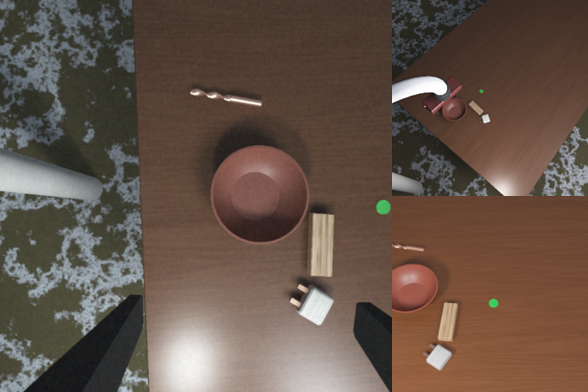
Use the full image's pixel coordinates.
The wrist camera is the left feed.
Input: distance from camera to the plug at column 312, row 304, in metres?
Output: Roughly 0.378 metres.
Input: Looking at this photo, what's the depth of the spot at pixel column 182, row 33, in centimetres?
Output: Roughly 42.4 centimetres.
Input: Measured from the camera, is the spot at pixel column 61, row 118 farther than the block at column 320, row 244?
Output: Yes.
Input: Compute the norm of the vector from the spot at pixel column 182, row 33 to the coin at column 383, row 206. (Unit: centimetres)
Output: Roughly 39.6 centimetres.
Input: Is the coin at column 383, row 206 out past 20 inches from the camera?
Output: No.
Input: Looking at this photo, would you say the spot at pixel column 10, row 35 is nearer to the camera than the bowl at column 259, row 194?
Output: No.
